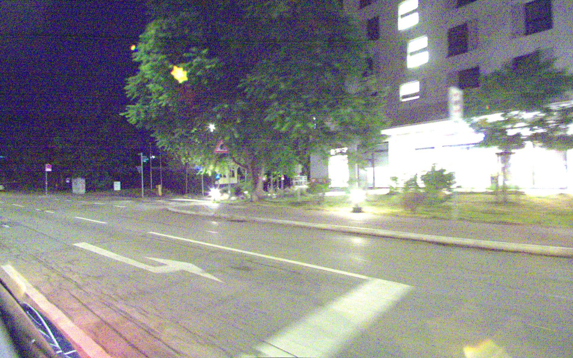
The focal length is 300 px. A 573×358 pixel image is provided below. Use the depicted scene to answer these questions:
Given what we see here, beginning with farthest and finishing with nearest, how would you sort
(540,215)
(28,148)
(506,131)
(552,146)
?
1. (28,148)
2. (552,146)
3. (506,131)
4. (540,215)

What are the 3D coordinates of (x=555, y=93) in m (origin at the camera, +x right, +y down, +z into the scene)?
(9.53, -2.85, 10.37)

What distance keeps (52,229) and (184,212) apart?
4708 millimetres

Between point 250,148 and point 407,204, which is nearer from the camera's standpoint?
point 407,204

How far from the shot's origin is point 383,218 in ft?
30.0

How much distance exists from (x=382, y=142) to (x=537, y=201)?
21.5 ft

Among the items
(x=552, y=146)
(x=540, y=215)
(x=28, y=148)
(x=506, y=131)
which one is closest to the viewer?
(x=540, y=215)

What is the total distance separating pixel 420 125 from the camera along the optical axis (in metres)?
18.1

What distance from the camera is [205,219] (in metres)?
11.2

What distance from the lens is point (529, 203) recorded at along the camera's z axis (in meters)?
11.8

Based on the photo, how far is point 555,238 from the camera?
19.9 ft

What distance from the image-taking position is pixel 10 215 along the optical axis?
13456 mm

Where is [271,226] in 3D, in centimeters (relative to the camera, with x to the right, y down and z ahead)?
(-33, 146, 929)

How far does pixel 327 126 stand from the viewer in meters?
15.1

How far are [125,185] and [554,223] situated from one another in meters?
50.4

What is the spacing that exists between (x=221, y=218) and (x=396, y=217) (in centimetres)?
619

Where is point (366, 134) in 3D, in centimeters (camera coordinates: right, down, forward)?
(373, -185, 1312)

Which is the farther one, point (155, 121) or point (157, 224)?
point (155, 121)

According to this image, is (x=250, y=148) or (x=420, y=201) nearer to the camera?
(x=420, y=201)

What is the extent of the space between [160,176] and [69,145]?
622 inches

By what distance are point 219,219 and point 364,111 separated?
6652 millimetres

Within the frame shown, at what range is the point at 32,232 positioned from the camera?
8.71 m

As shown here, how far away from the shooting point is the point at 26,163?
3907cm
